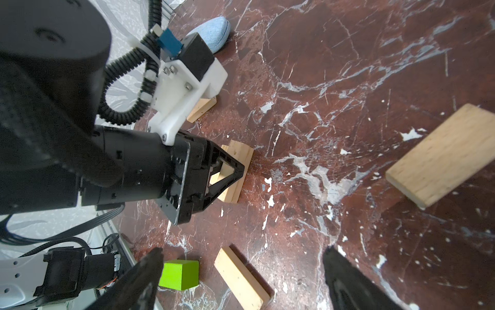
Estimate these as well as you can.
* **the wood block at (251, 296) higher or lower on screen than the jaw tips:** lower
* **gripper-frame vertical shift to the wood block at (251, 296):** 12.1 centimetres down
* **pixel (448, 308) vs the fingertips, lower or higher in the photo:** lower
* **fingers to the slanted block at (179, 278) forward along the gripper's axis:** 8.4 centimetres
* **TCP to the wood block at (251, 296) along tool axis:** 4.2 centimetres
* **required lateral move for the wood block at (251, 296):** right
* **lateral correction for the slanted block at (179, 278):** 8.3 centimetres to the left
